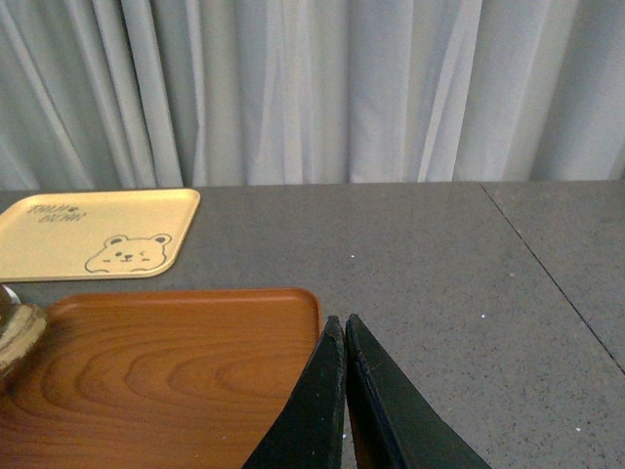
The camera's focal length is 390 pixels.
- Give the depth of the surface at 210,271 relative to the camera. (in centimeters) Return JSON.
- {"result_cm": 49.8}
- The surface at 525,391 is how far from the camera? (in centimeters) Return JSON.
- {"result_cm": 34.4}
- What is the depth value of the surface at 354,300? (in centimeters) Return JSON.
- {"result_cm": 44.5}
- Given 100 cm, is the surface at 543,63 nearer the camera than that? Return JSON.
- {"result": true}
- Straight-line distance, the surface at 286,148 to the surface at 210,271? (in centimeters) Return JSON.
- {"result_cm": 26.2}
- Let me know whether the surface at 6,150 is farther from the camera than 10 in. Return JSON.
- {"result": true}
